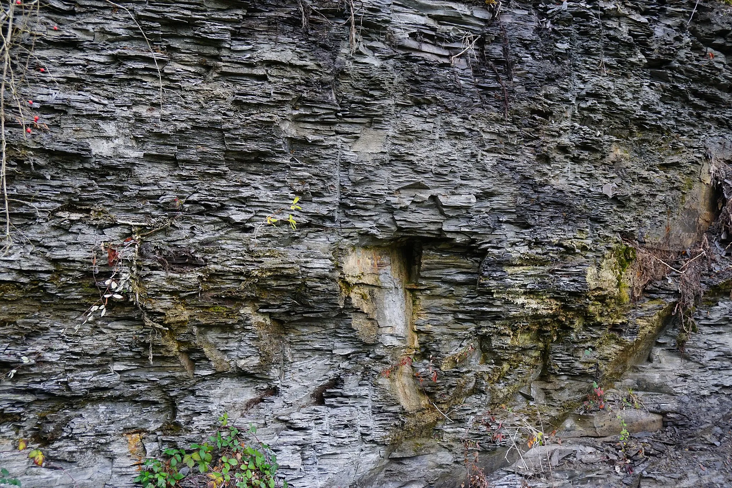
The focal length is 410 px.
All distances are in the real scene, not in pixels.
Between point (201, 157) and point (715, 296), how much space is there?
5.59 meters

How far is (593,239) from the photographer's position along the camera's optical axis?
13.5 feet

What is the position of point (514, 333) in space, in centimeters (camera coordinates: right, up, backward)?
(147, -89, -408)

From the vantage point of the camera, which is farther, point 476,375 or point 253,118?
point 476,375

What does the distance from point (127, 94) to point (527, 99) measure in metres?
3.52

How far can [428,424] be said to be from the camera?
4012 mm

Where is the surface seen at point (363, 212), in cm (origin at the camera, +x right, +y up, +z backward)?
(-2, 28, -365)

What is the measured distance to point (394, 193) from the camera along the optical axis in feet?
12.1

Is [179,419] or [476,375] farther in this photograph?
[476,375]

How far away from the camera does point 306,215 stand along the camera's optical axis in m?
3.52

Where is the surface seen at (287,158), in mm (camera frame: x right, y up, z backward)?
(-663, 719, -3477)

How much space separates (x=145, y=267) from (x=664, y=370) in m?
5.37

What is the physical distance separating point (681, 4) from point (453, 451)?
523 cm

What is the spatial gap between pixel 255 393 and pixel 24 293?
188cm

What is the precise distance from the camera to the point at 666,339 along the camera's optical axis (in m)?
4.60

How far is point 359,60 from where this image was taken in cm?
359

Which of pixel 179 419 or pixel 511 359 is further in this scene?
pixel 511 359

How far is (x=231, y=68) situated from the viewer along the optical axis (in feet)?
10.9

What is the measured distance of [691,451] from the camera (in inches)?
176

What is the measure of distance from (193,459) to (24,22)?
346 cm

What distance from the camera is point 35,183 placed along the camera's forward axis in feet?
9.80
